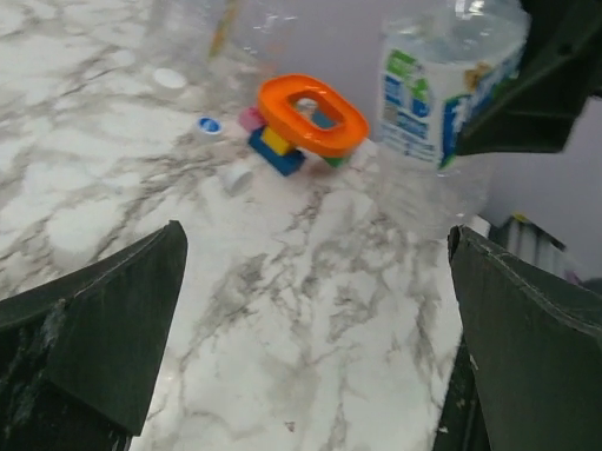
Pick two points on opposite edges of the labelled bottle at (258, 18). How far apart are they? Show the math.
Actual span ≈ 6.1 cm
Endpoints: (241, 12), (291, 31)
Apparent span = √((291 − 241)² + (31 − 12)²) = 53 px
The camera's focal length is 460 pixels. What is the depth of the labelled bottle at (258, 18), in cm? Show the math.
Distance from the camera = focal length × actual span ÷ apparent span = 460 × 6.1 ÷ 53 = 52.9 cm
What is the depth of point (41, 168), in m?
0.39
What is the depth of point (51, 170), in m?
0.39
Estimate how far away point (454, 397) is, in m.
0.43
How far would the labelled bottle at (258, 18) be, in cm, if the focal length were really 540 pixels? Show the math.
Distance from the camera = focal length × actual span ÷ apparent span = 540 × 6.1 ÷ 53 = 62.2 cm
